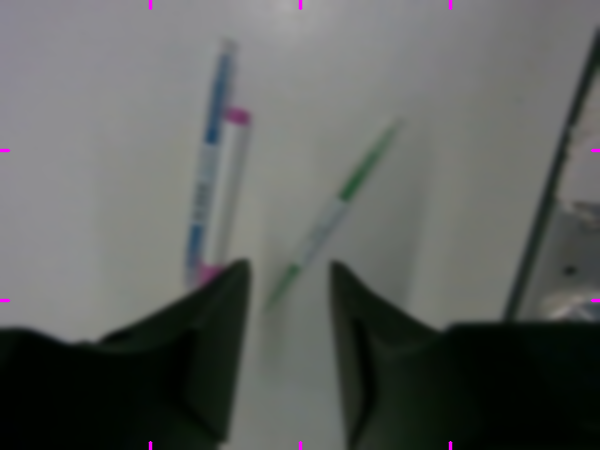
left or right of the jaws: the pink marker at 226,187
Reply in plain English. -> Going by the photo, left.
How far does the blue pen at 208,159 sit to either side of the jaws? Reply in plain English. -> Close to 1.8 inches left.
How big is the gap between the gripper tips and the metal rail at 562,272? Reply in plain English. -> Approximately 6.5 inches.
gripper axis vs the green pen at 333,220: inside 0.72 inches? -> no
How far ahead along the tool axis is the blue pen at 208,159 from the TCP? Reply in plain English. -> The blue pen at 208,159 is 3.1 inches ahead.
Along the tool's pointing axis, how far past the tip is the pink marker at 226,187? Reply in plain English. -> Roughly 2.7 inches ahead of the tips.
